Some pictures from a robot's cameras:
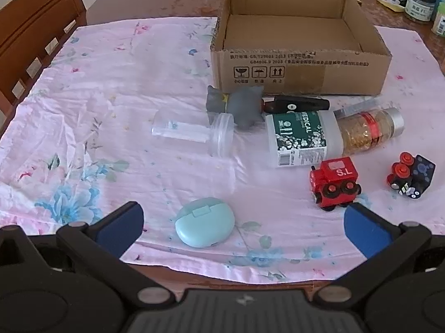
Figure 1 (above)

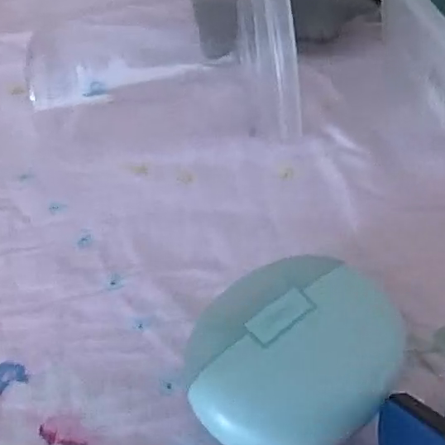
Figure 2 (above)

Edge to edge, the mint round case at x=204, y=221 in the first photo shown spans 6 cm.
